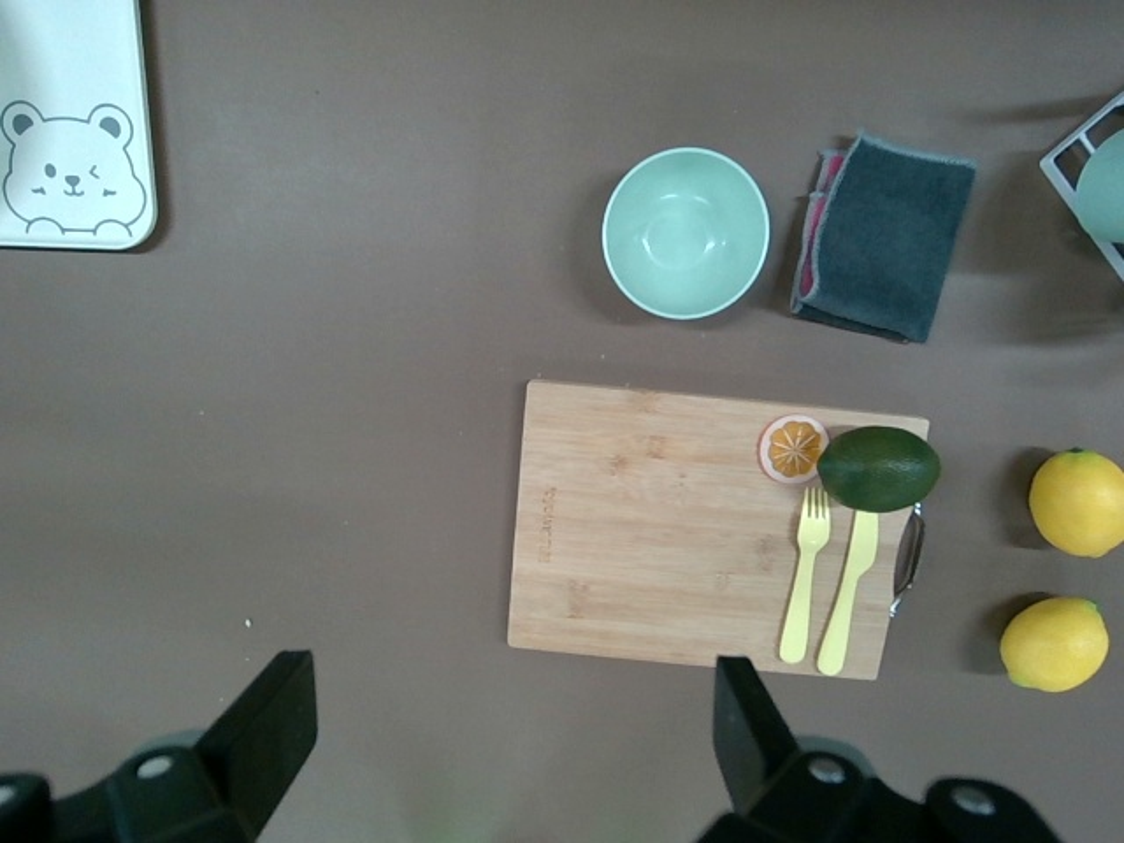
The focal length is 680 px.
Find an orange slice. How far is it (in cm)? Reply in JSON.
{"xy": [791, 448], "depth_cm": 54.9}
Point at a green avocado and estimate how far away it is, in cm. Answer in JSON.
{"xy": [875, 469], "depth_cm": 49.6}
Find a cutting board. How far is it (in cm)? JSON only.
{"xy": [657, 534], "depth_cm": 57.1}
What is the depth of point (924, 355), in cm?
54.9
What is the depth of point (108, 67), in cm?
52.3
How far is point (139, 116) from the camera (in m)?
0.53
